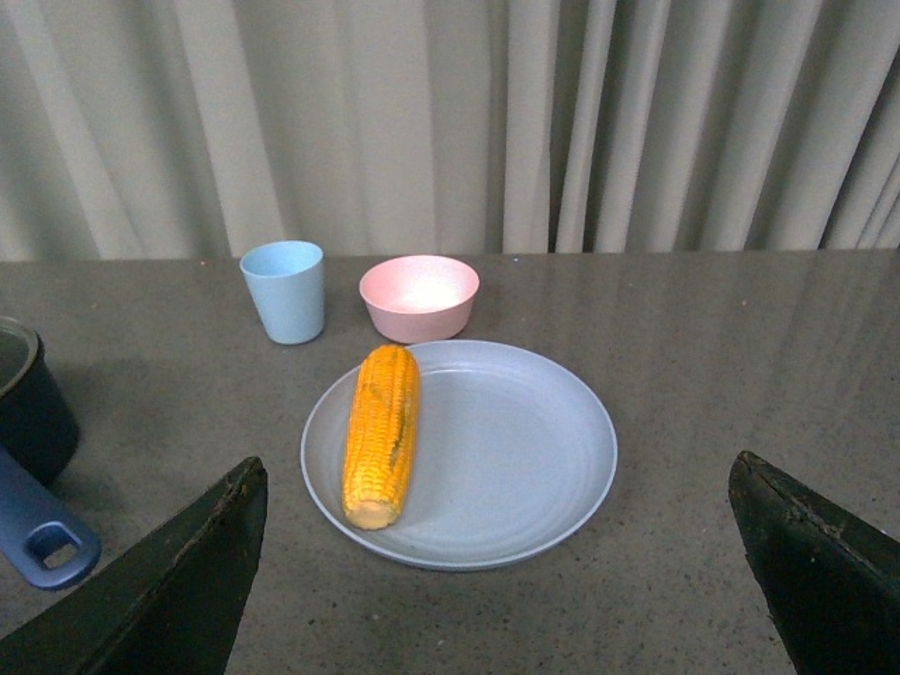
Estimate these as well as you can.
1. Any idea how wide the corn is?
1.8 inches.
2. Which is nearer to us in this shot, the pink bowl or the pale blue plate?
The pale blue plate.
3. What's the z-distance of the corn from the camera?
14.7 inches.
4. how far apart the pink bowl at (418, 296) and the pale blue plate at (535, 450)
9.7 inches.
